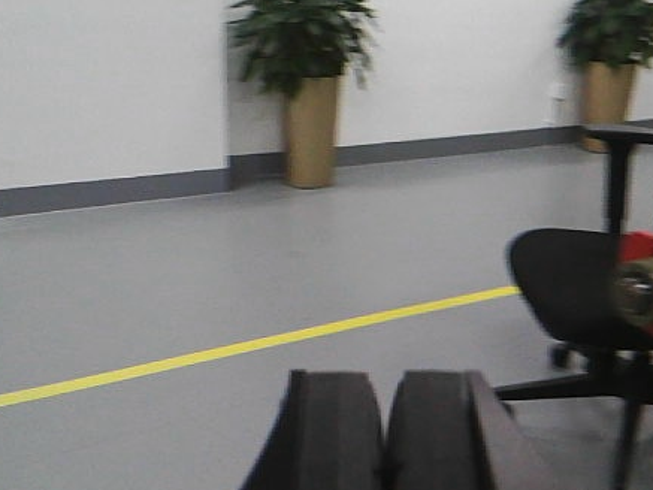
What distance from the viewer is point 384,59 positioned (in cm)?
349.0

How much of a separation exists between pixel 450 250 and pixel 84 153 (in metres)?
1.474

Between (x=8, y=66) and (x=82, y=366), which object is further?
(x=8, y=66)

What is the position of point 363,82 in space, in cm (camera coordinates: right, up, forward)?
(17.8, 78.1, 351.7)

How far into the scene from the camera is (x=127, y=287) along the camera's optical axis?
241.8cm

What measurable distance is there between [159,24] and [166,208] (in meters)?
0.737

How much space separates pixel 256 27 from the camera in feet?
10.109

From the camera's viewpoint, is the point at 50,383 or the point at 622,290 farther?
the point at 50,383

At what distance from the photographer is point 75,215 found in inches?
120.46

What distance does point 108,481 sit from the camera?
1590 millimetres

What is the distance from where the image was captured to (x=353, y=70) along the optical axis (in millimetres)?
3464

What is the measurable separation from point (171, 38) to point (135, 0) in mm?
187

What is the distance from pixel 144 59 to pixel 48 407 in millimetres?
1575

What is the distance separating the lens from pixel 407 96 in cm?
355.0

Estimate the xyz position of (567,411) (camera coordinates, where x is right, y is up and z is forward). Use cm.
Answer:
(59.2, -41.2, 179.1)

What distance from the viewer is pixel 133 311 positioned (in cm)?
226.5

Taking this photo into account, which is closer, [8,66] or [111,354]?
[111,354]
